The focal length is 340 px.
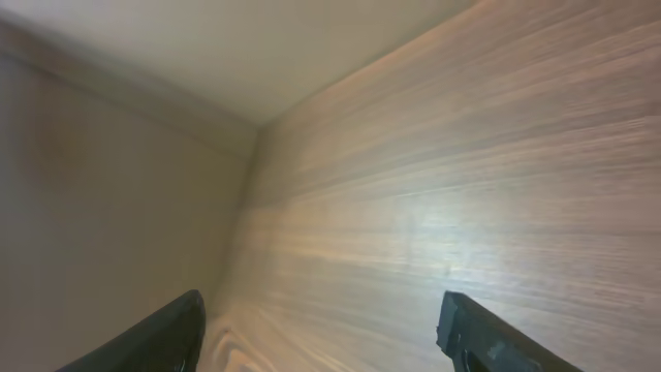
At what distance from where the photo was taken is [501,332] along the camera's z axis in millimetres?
69

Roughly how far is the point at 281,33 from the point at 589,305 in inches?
24.34

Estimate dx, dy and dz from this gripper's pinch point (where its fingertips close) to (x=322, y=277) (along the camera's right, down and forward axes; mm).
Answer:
(-7, 117, 460)

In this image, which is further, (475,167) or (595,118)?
(475,167)

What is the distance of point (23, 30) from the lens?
757 millimetres

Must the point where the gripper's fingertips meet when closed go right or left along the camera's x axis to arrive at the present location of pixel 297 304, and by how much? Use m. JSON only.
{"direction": "left", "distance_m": 0.051}

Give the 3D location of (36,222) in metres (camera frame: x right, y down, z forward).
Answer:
(-0.652, 0.084, 0.744)

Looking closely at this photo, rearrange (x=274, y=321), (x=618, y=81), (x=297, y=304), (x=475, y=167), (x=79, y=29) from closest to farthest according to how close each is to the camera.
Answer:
1. (x=618, y=81)
2. (x=475, y=167)
3. (x=297, y=304)
4. (x=274, y=321)
5. (x=79, y=29)

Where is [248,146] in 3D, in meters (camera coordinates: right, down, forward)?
(-0.238, -0.119, 1.014)

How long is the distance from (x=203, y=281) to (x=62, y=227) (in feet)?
1.155

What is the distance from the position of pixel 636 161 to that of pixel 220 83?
2.727 ft

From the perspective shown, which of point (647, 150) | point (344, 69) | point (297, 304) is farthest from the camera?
point (344, 69)

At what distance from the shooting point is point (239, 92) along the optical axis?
88.9 centimetres

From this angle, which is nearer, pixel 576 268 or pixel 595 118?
pixel 576 268

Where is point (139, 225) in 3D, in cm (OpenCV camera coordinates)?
(-47.4, 10.2, 84.4)

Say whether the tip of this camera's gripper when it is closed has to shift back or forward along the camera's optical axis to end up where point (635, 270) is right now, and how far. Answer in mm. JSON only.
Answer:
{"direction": "forward", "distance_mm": 155}

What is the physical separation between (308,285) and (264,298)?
15.3cm

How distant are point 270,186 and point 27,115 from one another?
567 millimetres

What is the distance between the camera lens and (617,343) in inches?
9.63

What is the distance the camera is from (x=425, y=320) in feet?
1.235

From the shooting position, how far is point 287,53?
0.695 metres

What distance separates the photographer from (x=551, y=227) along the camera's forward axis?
1.001 ft

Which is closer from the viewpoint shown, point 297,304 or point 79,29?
point 297,304

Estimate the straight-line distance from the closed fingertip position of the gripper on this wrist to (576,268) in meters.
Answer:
0.282

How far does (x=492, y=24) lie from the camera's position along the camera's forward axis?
0.439m

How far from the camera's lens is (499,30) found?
427 mm

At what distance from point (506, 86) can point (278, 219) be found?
1.711 feet
